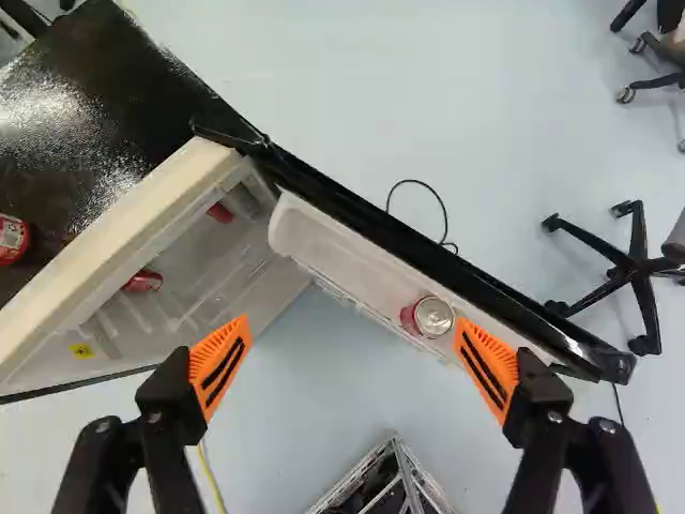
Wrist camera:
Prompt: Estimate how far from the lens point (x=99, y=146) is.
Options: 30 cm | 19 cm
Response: 30 cm

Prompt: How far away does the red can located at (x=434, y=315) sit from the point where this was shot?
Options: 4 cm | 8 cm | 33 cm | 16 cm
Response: 33 cm

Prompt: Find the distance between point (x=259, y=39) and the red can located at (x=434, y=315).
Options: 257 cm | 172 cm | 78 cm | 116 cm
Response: 172 cm

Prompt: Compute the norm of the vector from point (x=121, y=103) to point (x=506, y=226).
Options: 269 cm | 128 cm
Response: 128 cm

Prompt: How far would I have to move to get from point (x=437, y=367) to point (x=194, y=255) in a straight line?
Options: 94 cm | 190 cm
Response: 94 cm

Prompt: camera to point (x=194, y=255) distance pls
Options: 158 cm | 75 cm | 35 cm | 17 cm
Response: 75 cm

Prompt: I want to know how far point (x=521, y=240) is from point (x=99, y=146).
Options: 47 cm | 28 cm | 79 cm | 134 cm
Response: 134 cm

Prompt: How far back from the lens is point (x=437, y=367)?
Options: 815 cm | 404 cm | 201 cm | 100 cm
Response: 100 cm

